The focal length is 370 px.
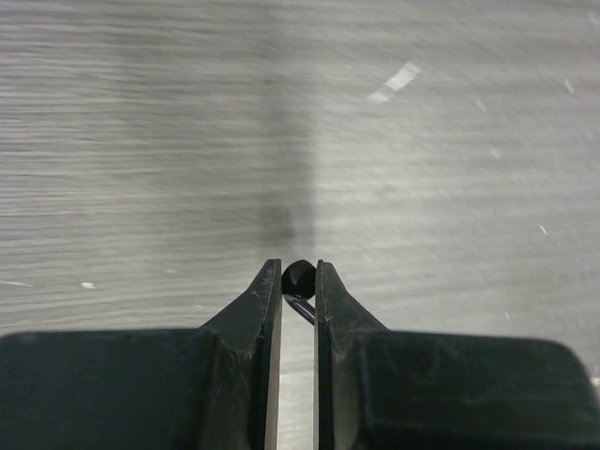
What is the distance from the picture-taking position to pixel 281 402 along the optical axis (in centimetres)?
20.3

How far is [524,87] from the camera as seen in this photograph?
0.524 ft

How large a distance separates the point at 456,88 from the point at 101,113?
0.14 metres

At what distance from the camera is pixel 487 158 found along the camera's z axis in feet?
0.56

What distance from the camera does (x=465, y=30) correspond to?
0.15m

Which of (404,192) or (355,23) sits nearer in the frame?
(355,23)

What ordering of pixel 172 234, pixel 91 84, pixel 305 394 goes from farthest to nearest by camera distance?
pixel 305 394 > pixel 172 234 > pixel 91 84

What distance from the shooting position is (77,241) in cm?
15.3

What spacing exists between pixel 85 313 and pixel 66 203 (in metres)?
0.05

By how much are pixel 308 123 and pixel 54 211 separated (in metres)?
0.11

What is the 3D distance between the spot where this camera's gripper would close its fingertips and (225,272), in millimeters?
38

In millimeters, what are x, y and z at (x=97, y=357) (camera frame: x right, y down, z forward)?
(-18, 12, 33)

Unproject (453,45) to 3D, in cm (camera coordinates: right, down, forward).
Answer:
(6.3, -7.4, 14.9)

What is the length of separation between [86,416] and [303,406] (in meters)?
0.20

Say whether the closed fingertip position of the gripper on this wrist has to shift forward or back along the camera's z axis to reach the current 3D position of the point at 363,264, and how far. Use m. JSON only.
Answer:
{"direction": "forward", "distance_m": 0.030}

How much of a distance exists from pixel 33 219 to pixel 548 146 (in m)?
0.23

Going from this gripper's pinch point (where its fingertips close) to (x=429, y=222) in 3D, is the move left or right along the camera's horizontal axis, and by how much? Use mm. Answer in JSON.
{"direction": "right", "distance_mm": 65}

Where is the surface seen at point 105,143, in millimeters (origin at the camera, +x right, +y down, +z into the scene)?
(-76, -32, 142)

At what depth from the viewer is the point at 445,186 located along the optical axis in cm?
17.1

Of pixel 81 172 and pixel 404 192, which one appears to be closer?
pixel 81 172

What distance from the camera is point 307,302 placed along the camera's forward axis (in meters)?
0.16

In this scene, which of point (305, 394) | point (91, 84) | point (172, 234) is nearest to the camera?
point (91, 84)

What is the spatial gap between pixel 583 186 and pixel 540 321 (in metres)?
0.08

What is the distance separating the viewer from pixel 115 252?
0.16 metres

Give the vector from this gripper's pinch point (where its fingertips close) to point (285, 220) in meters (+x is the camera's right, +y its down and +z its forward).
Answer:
(-0.004, -0.019, 0.015)

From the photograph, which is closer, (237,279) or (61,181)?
(61,181)

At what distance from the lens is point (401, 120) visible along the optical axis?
0.513ft
